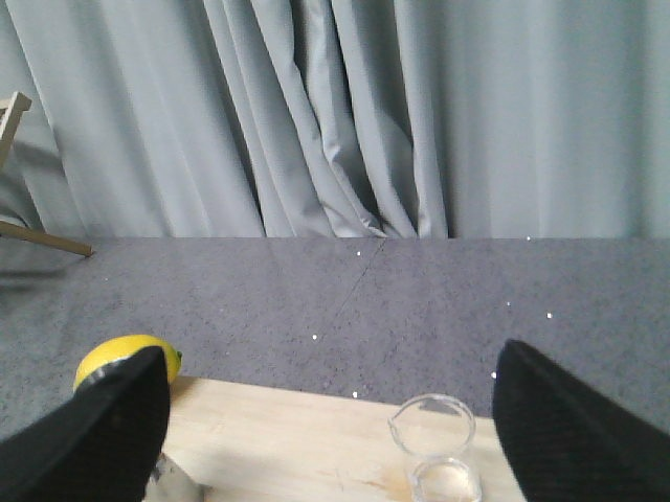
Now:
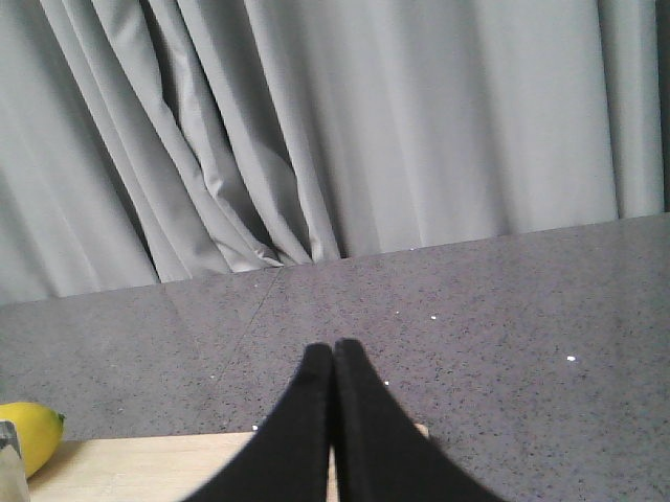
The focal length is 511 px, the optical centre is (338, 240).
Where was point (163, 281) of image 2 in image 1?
[269, 236]
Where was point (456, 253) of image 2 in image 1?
[578, 250]
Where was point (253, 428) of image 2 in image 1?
[354, 394]
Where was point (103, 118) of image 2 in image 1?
[234, 72]
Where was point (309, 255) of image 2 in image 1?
[415, 230]
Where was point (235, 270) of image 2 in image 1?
[338, 235]
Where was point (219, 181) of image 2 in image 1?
[336, 147]
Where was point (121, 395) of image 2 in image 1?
[229, 340]
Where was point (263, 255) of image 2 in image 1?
[369, 224]
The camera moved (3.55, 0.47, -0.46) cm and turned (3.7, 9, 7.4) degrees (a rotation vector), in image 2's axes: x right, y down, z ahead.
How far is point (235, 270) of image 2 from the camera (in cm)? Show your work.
In image 1: (338, 235)
Lens distortion: small
Corrected for the turn = (338, 235) rotated by (-3.7, -9, -7.4) degrees = (259, 273)
Parallax in x = 259 - 235 = 24 px
Pixels from centre = 259 - 338 = -79 px
Depth = (focal length * move right - pixels from centre * move ahead) / parallax = (511 * 3.55 - (-79) * (-0.46)) / 24 = (1814.05 - 36.34) / 24 = 1777.71 / 24 = 74.1 cm
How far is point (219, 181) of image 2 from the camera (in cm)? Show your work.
In image 1: (336, 147)
Lens distortion: small
Corrected for the turn = (336, 147) rotated by (-3.7, -9, -7.4) degrees = (246, 186)
Parallax in x = 246 - 219 = 27 px
Pixels from centre = 246 - 338 = -92 px
Depth = (focal length * move right - pixels from centre * move ahead) / parallax = (511 * 3.55 - (-92) * (-0.46)) / 27 = (1814.05 - 42.32) / 27 = 1771.73 / 27 = 65.6 cm
